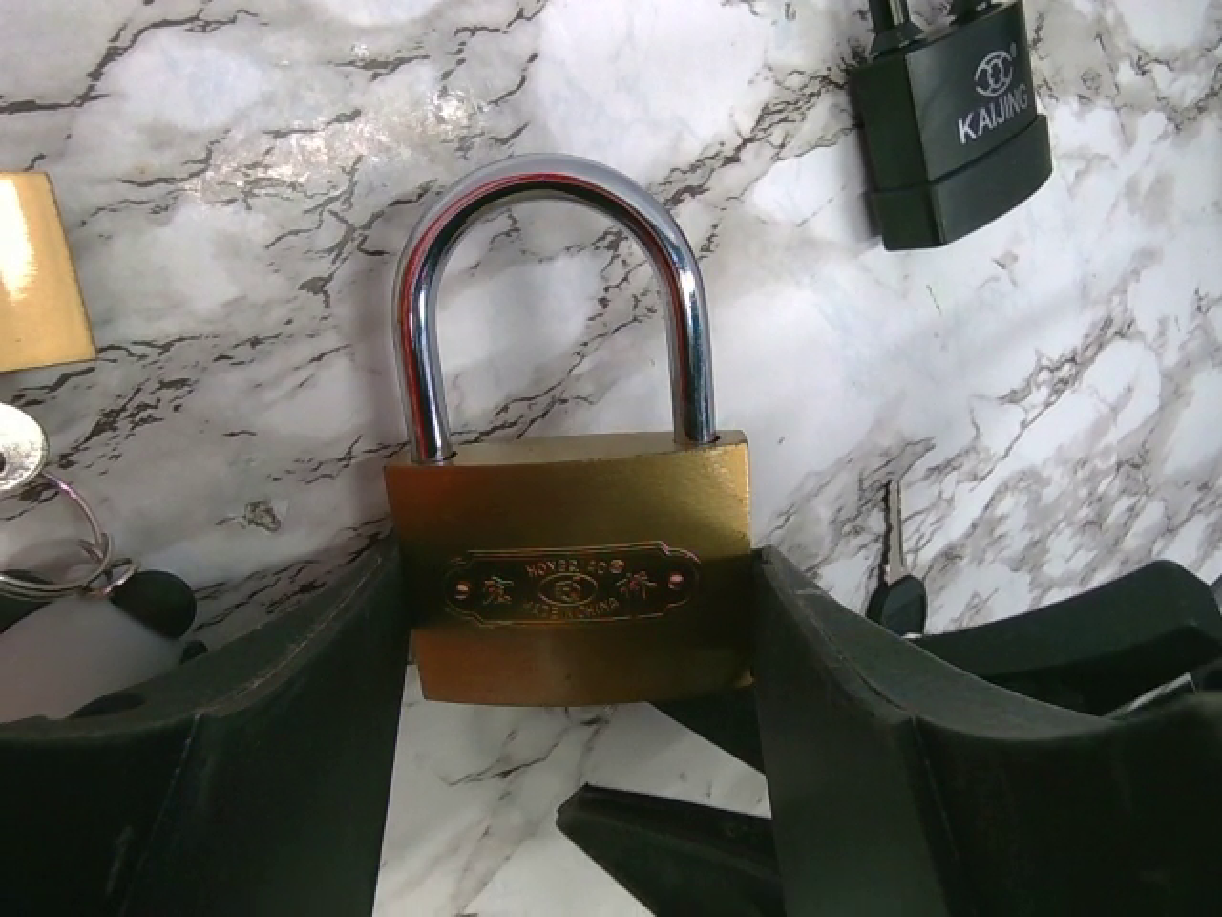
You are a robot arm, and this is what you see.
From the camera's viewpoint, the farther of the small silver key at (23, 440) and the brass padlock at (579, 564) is the brass padlock.
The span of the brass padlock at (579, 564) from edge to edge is six centimetres.
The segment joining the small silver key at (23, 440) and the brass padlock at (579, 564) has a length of nine centimetres.
